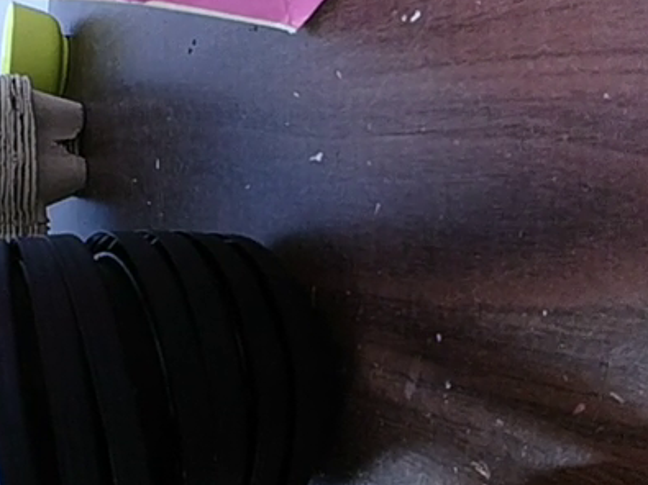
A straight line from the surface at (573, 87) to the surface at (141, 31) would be 9.3 in long.
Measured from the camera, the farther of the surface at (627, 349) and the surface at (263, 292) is the surface at (263, 292).
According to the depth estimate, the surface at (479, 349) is 4.3 in from the camera.
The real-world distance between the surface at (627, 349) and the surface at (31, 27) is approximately 17.7 in.
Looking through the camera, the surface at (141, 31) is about 10.4 in away.
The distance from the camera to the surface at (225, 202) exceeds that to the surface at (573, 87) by 4.1 in.
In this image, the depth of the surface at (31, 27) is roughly 14.9 in.
